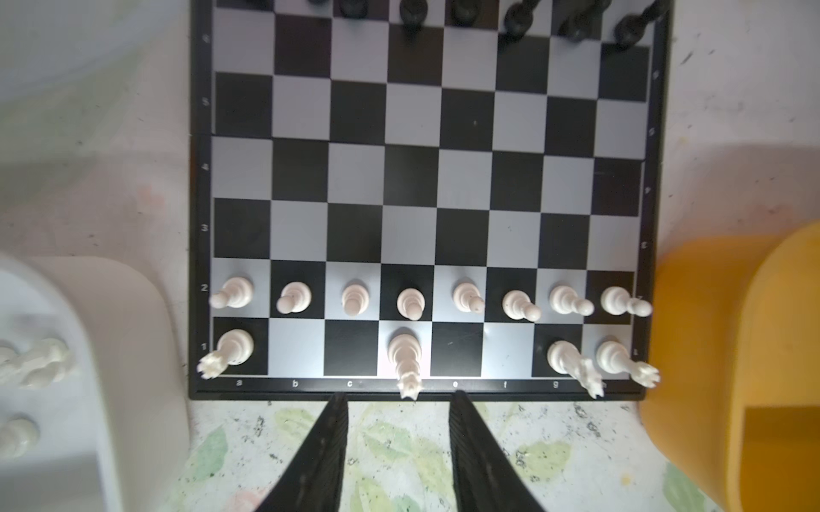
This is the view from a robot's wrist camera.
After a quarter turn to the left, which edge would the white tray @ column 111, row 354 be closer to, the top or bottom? bottom
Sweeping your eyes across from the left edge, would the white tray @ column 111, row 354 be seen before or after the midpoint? before
